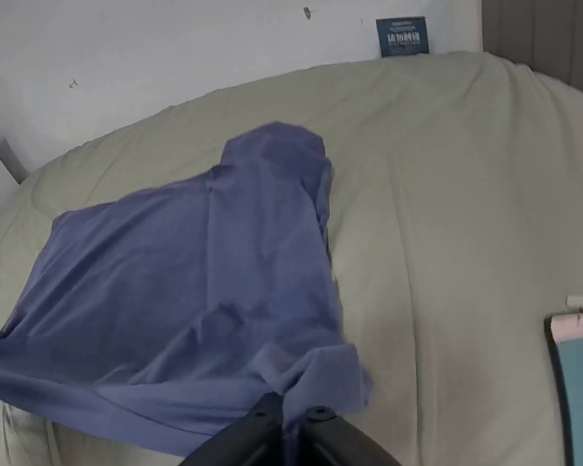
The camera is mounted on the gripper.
Could you work out the distance between the point at 374,59 and the point at 498,158 (centimeters)?
=> Approx. 69.4 cm
Please report the distance between the lens and the point at 374,59. [centimeters]
=> Approx. 88.4 cm
depth from camera for the point at 457,127
[centimeters]
=> Approx. 44.1 cm
Give the depth of the point at 540,329 relative to the camera. [centimeters]
=> Approx. 20.8 cm
Guess how far the point at 121,454 is from the lens. [centimeters]
=> Approx. 21.5 cm
